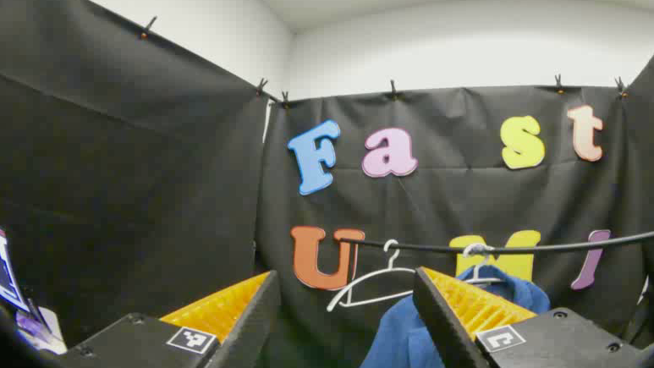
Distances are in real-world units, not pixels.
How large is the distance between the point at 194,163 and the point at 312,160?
0.470 meters

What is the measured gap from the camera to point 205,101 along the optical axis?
938 mm

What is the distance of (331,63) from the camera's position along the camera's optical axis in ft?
6.525

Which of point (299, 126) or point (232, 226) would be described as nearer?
point (232, 226)

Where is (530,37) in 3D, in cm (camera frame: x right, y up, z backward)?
(149.8, 118.3, -127.7)

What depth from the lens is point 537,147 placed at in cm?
75.3

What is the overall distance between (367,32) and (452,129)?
1.587 m

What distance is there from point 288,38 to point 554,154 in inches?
97.37

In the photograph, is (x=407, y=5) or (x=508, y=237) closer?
(x=508, y=237)

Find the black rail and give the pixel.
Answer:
(541, 249)

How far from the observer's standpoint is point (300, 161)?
3.664ft

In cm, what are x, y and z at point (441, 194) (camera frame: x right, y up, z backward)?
(39.2, -5.0, -87.5)

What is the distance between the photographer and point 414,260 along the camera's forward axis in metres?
0.857

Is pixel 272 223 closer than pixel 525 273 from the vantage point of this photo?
No

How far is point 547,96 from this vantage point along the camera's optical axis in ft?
2.490

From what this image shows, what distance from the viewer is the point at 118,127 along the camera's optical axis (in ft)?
2.045

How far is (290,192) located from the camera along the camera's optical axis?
1.110m

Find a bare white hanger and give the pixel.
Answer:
(372,281)

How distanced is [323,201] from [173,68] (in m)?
0.827
